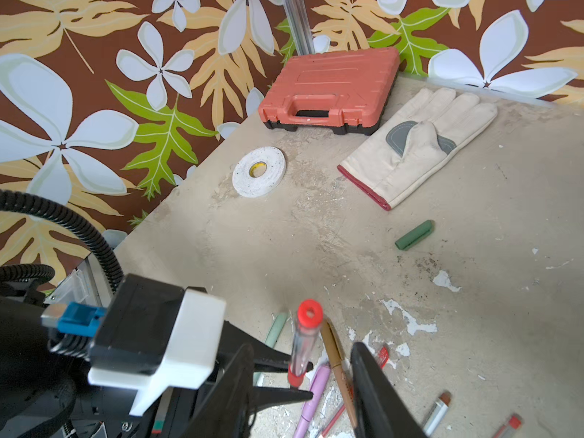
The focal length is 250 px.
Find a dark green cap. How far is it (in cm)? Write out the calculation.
Pixel: (414, 234)
Edges: (397, 248), (434, 223)
Size in pixels = √((434 − 397)² + (248 − 223)²) = 45 px
True size ≈ 6.2 cm
Depth = focal length × true size / size in pixels = 250 × 6.2 / 45 = 34.4 cm
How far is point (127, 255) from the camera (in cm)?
53.9
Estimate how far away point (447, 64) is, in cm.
49.0
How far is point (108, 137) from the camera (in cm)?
49.8
